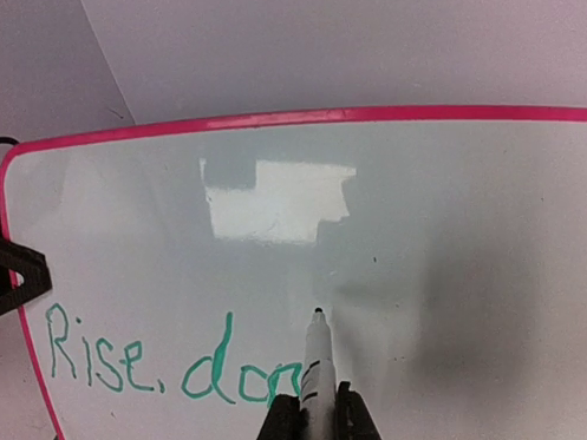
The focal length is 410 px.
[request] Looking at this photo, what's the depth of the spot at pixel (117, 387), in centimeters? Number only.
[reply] 19.7
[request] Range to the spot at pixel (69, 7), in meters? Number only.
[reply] 0.666
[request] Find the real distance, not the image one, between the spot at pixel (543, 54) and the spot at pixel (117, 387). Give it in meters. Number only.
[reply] 0.561
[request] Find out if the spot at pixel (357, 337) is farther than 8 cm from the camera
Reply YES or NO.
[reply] YES
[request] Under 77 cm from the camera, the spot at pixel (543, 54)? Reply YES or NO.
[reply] YES
